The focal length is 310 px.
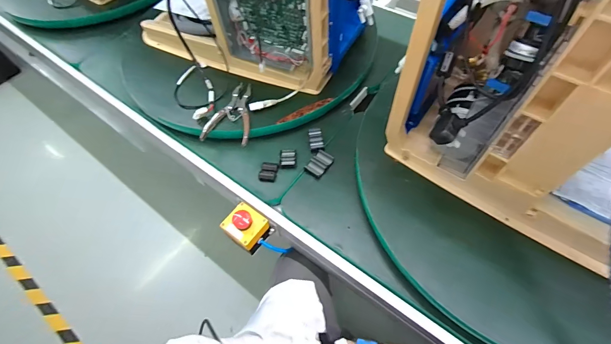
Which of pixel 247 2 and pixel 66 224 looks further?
pixel 66 224

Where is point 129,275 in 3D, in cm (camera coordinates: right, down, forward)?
(-91.1, 53.3, 159.7)

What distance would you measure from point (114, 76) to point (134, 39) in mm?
137

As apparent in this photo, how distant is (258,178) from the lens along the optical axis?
674 millimetres

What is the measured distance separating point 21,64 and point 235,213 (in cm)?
184.3

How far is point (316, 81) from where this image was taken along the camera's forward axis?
714 mm

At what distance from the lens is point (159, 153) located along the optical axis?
2012 mm

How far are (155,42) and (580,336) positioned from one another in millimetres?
1134

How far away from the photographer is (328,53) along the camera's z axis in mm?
682

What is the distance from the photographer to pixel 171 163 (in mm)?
2079

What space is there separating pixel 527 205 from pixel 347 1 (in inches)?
20.27

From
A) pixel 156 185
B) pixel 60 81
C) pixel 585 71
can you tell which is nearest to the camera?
pixel 585 71

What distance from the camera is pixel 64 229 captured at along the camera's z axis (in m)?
1.602

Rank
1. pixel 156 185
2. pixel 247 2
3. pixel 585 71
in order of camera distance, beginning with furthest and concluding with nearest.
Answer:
pixel 156 185 > pixel 247 2 > pixel 585 71

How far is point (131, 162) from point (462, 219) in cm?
194.3

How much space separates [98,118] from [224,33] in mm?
1370

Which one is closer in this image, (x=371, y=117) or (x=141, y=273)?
(x=371, y=117)

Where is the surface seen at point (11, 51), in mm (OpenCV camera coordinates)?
(-1543, -633, 1623)

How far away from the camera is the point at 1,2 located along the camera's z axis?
1.050 m

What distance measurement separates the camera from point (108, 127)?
177.3cm

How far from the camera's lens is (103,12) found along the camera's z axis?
994mm

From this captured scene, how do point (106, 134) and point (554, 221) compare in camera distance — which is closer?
point (554, 221)

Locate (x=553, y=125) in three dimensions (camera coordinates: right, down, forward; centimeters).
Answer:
(31.6, -5.9, 39.3)
